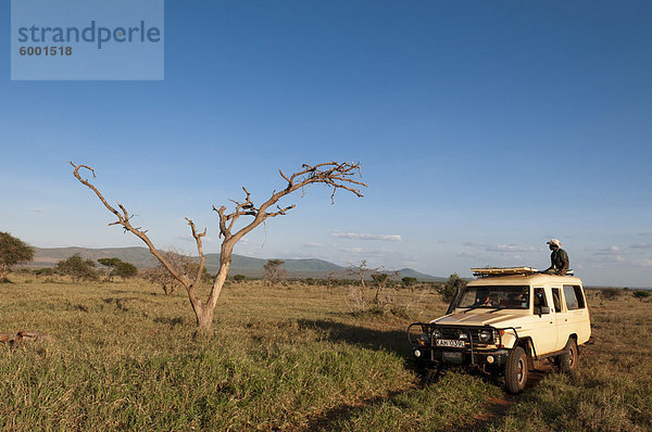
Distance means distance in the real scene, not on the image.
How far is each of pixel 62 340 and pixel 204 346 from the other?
10.9 feet

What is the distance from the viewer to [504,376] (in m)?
7.45

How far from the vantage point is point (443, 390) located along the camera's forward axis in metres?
7.19

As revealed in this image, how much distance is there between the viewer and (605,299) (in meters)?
41.9

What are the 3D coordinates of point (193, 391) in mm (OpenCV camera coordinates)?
(-1703, 2263, 5512)

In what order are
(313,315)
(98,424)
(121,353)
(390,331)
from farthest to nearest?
(313,315)
(390,331)
(121,353)
(98,424)

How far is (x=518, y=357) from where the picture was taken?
24.6 ft

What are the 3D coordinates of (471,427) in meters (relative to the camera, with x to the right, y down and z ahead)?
(1.97, 2.87, 5.80)

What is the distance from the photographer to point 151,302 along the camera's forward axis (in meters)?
20.8

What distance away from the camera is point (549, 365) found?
10.2 metres

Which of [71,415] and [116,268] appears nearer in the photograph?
[71,415]

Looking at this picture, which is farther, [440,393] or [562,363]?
[562,363]

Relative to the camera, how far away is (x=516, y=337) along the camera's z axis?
7340mm

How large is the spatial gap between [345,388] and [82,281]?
4227 cm

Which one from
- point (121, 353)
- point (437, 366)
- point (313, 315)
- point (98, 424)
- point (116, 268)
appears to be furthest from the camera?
point (116, 268)

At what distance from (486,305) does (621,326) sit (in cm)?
1204

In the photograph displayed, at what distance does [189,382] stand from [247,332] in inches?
274

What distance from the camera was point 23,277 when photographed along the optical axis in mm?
45750

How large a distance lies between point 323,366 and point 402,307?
12634mm

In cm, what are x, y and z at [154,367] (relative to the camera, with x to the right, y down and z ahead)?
(-234, 208, 586)

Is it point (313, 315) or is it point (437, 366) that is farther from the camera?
point (313, 315)

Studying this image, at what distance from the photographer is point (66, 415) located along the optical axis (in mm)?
4500

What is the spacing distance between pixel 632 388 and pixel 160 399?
24.6 feet
